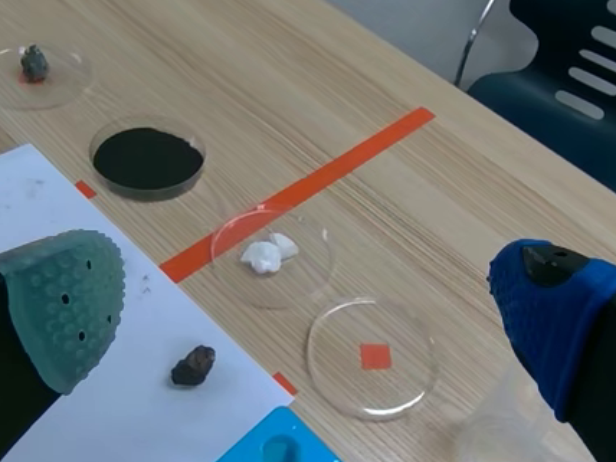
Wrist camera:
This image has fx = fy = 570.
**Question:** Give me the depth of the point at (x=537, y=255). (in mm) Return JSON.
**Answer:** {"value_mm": 105}

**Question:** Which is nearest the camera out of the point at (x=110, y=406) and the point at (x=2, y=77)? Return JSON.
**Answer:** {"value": "point at (x=110, y=406)"}

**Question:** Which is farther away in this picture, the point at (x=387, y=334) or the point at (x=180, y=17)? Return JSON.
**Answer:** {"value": "point at (x=180, y=17)"}

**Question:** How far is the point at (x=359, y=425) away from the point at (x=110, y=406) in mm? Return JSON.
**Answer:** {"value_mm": 152}

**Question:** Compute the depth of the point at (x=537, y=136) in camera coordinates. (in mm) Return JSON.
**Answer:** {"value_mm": 1077}

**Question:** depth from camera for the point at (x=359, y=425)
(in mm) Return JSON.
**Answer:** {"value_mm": 355}

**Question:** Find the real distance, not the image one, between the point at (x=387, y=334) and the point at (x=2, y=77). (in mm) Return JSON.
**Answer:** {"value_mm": 400}

